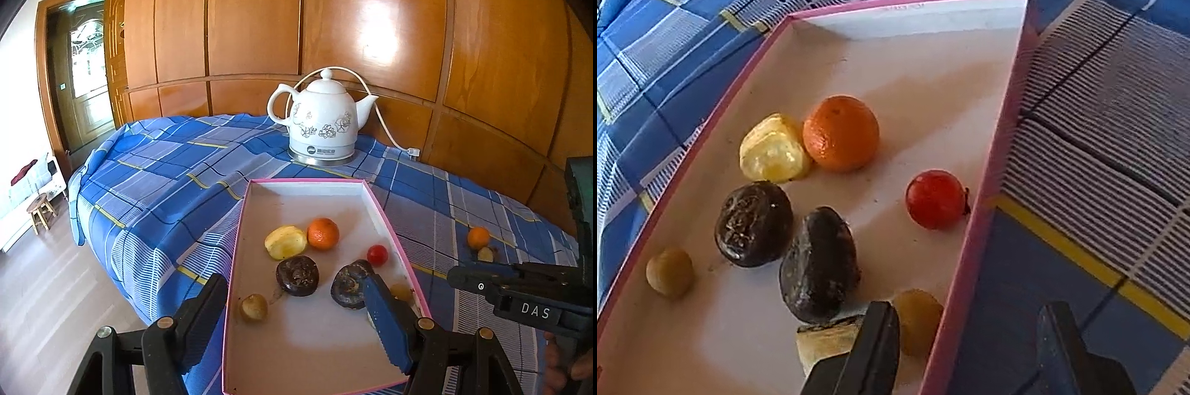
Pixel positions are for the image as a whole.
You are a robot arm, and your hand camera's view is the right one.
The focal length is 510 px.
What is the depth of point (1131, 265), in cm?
20.0
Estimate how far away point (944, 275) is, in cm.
21.4
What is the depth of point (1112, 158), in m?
0.236
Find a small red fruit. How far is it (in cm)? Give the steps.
Pixel: (935, 198)
Edge pixels: (914, 222), (957, 179)
Apparent size = √((957 - 914)² + (222 - 179)²) = 61 px
True size ≈ 2.7 cm
Distance = focal length × true size / apparent size = 510 × 2.7 / 61 = 22.6 cm
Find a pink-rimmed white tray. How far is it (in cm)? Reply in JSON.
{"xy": [1002, 131], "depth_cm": 23.2}
